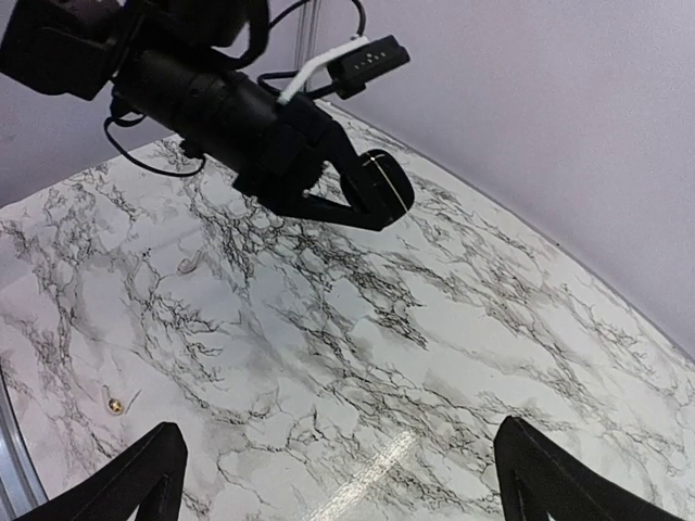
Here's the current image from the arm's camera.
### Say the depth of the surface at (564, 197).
52 centimetres

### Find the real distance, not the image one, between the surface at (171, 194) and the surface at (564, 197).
60 centimetres

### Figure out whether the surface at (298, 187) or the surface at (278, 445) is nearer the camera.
the surface at (298, 187)

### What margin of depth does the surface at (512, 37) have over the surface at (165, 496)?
38 centimetres

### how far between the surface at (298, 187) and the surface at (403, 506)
26 centimetres

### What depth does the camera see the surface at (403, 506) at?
26 centimetres

